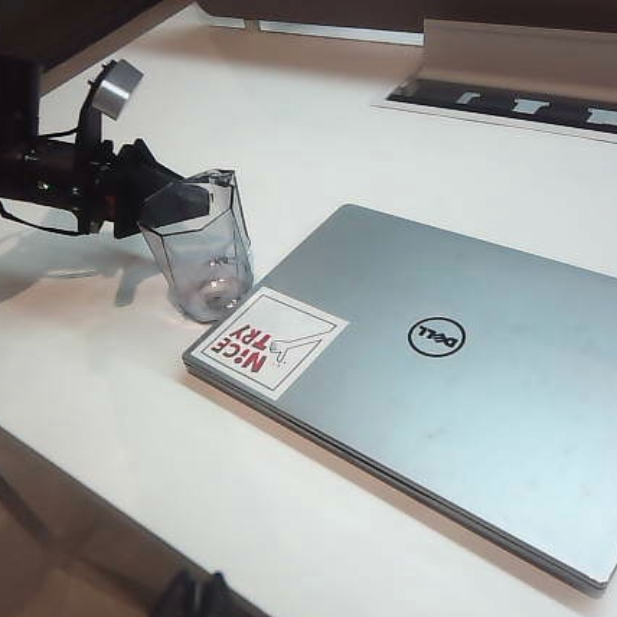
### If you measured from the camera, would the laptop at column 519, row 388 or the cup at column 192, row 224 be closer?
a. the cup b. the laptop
b

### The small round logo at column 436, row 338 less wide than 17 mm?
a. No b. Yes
a

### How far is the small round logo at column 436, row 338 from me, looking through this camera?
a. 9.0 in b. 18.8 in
b

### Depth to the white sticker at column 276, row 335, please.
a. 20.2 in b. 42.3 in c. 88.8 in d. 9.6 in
a

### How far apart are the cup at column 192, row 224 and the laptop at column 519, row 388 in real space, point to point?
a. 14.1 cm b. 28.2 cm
b

